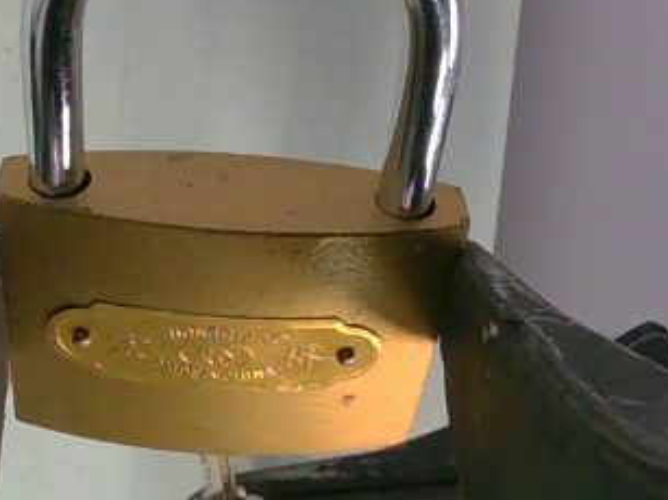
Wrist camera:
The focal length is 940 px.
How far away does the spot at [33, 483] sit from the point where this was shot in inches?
That's 18.2in.
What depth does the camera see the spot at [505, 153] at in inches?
Depth: 34.5in.
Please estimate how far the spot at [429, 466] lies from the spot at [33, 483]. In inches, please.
It comes to 12.3in.
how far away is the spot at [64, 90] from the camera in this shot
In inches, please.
About 4.6in.
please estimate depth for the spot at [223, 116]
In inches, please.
I'd say 21.1in.
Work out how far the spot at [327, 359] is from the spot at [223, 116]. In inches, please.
Somewhere around 16.1in.
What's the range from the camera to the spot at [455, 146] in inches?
The spot at [455, 146] sits about 29.6in away.
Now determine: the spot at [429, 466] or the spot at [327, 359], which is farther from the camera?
The spot at [429, 466] is the farther one.
